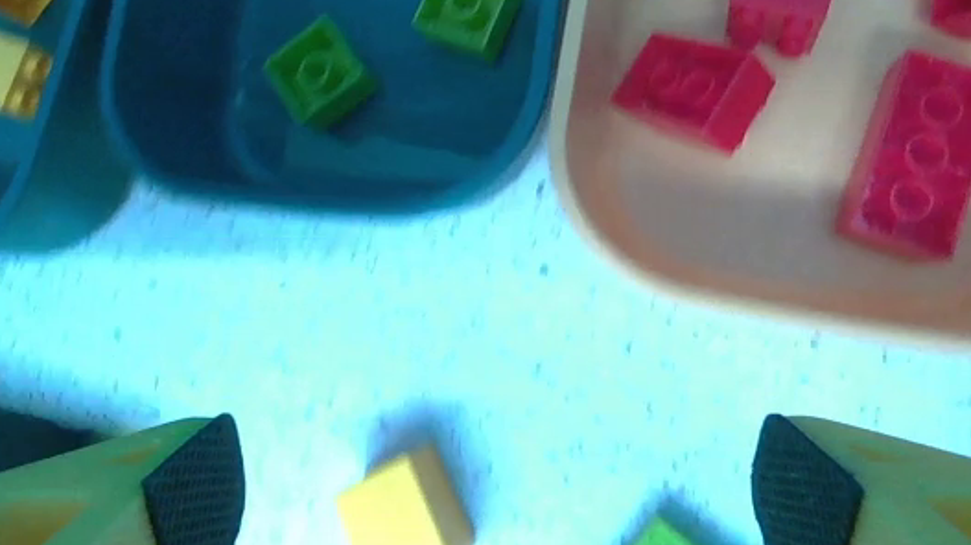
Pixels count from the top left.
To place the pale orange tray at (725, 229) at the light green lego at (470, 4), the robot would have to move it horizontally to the left in the image.
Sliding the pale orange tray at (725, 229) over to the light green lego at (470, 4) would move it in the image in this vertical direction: up.
